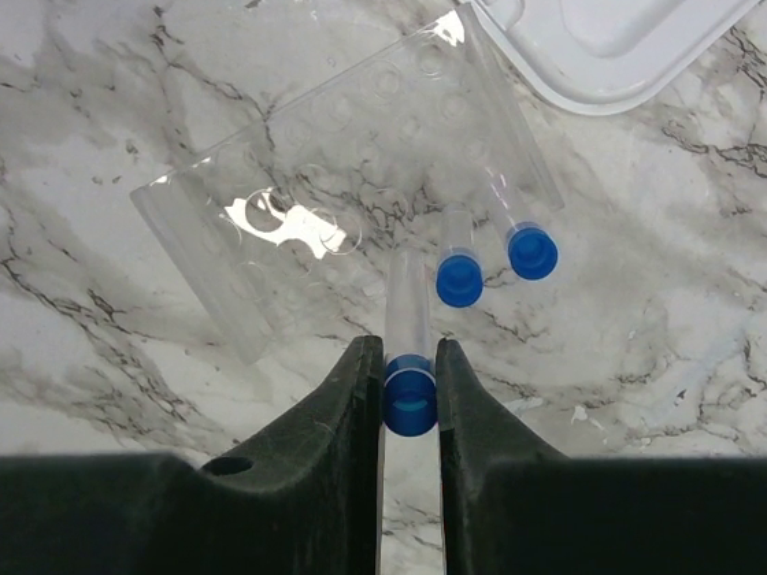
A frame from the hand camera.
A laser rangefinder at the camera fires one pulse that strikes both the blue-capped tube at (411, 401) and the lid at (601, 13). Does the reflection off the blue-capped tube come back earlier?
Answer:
yes
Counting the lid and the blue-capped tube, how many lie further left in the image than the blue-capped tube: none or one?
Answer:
none
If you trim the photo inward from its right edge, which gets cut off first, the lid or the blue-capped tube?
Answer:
the lid
